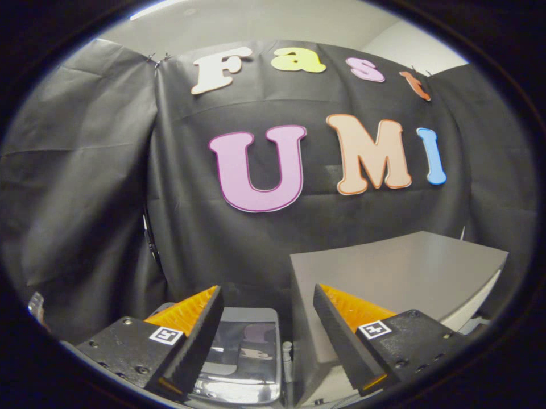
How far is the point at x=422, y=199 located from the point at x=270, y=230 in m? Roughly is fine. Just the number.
0.35
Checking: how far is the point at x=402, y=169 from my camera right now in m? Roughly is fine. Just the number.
0.32
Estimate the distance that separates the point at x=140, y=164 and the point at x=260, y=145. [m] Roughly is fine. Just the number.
0.27
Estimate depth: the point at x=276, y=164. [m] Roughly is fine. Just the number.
0.34
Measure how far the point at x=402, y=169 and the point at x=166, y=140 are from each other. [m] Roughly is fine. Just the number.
0.51
